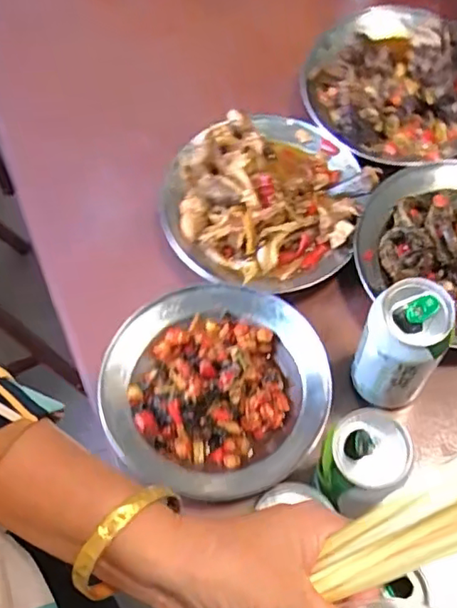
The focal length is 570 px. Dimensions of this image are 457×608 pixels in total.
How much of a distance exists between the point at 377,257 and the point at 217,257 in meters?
0.149

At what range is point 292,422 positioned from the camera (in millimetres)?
491

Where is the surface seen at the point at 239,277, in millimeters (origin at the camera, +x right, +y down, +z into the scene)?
(13, -14, 548)

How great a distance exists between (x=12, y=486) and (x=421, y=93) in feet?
1.757

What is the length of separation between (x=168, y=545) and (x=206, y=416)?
0.801 feet

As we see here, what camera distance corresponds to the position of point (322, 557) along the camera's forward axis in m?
0.246

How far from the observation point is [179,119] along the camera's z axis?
0.880 meters

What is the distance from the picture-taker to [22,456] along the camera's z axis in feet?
0.858

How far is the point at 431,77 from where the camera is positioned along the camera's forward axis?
2.023ft

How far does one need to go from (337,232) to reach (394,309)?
146 millimetres

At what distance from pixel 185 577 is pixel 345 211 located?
411 millimetres

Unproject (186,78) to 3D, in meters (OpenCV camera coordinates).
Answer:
(-0.045, -0.258, 0.853)

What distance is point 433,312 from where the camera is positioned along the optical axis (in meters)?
0.417

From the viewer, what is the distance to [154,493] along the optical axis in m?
0.255

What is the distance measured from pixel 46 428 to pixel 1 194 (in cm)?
150.6

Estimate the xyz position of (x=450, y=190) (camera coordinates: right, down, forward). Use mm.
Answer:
(214, -96, 584)

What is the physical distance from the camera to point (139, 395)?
1.644 ft

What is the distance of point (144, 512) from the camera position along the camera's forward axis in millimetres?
245
